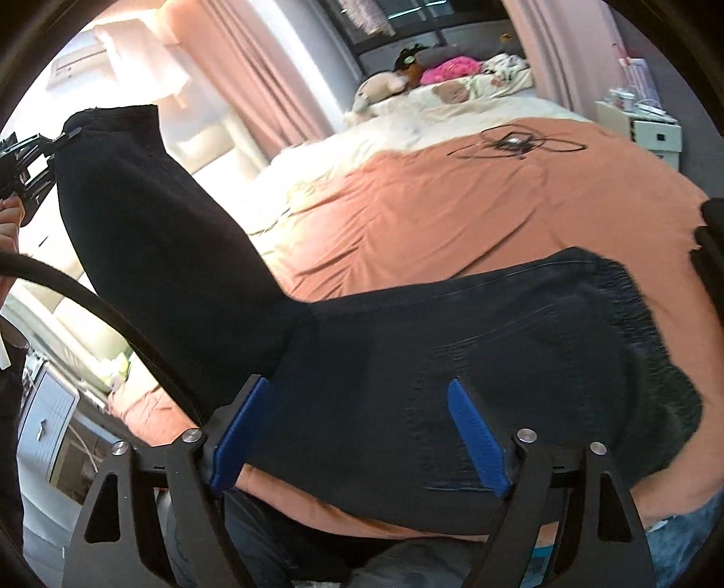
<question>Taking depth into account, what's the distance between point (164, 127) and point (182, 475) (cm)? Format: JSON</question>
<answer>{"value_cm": 154.6}</answer>
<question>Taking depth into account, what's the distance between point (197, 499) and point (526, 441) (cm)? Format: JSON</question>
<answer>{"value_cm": 8.7}</answer>
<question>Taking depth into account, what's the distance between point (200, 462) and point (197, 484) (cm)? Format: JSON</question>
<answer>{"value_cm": 1.2}</answer>
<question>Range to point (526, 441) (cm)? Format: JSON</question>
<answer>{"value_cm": 6.6}</answer>
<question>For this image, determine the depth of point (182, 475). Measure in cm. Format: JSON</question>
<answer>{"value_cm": 5.2}</answer>
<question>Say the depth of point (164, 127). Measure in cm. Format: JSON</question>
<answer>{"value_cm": 92.9}</answer>
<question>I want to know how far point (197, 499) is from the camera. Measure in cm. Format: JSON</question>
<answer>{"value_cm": 4.6}</answer>
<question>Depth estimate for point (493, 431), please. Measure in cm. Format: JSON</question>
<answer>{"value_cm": 7.4}</answer>
